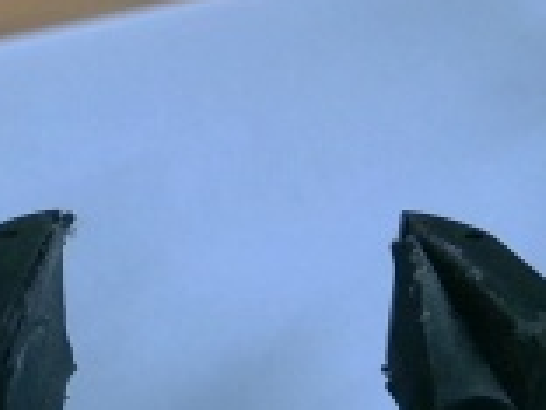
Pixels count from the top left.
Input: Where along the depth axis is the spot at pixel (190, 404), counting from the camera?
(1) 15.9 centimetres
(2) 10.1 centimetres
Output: (1)
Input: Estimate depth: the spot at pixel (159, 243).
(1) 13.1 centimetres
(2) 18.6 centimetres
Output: (2)
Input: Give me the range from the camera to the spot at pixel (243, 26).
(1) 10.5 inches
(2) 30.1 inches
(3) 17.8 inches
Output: (1)
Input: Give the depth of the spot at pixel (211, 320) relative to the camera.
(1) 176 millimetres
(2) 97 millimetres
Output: (1)
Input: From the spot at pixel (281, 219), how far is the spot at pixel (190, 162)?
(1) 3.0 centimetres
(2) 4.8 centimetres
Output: (1)
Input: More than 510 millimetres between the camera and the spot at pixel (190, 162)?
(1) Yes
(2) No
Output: (2)
